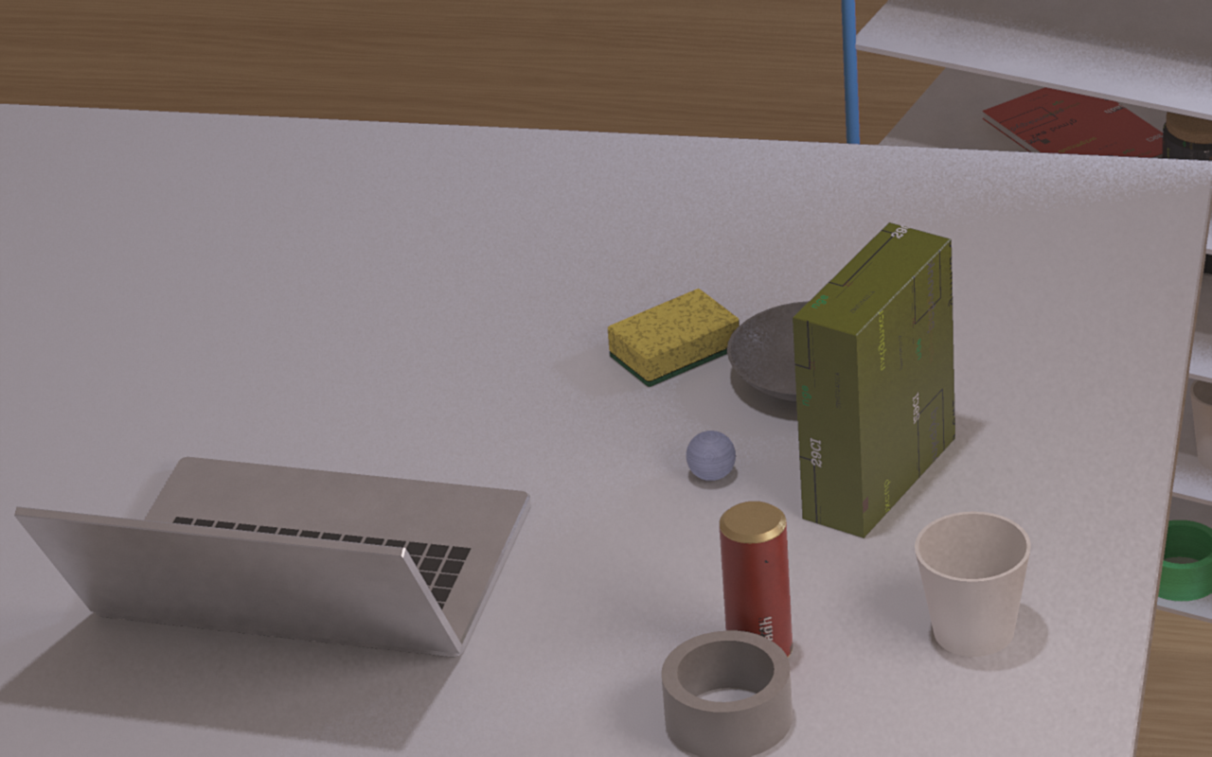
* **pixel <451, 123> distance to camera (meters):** 5.43
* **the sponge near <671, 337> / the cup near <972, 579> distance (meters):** 0.50
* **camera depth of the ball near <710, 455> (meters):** 3.21
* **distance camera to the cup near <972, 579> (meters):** 2.96
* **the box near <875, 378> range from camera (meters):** 3.09
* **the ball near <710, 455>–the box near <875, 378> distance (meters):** 0.19
